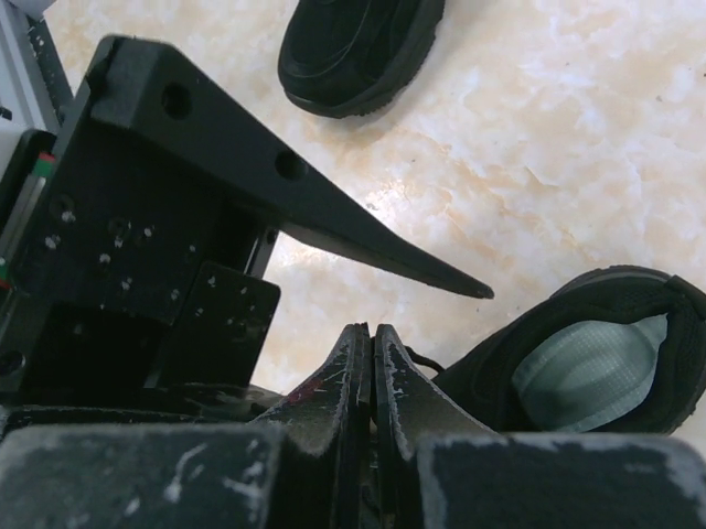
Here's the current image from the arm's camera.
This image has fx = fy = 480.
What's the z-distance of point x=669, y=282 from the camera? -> 179 mm
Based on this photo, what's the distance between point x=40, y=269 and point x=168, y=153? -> 36 mm
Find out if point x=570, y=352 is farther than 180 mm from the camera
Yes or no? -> yes
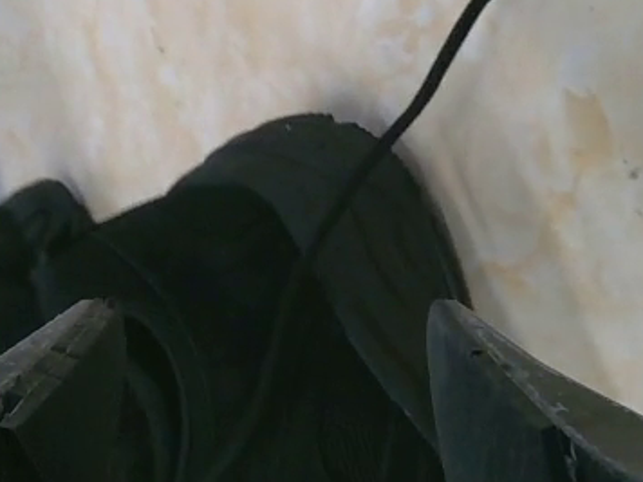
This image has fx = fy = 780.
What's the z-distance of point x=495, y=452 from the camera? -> 102 mm
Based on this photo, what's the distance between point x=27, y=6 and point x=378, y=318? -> 497 mm
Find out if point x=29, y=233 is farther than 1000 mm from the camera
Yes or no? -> no
